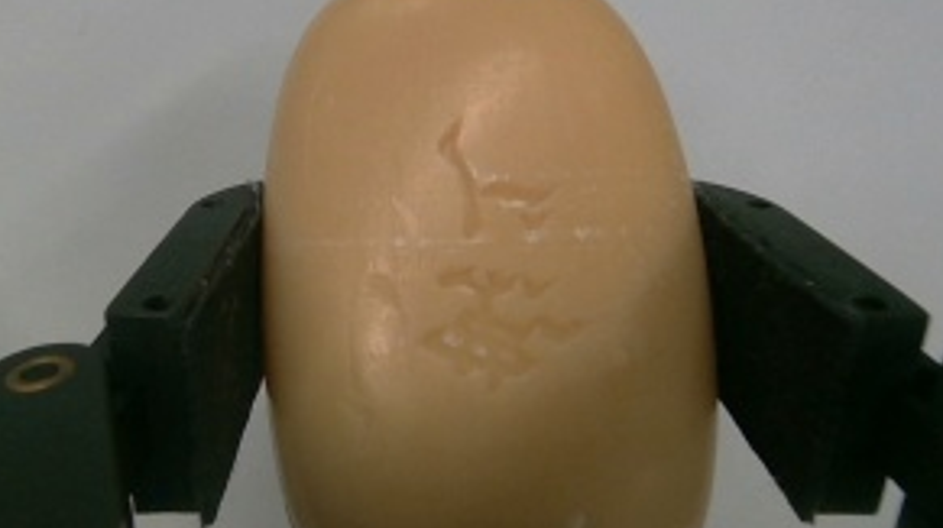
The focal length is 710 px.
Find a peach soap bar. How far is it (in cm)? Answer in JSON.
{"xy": [490, 322], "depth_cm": 7.3}
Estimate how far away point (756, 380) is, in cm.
7.8
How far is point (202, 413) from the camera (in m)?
0.069
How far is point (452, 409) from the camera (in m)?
0.071
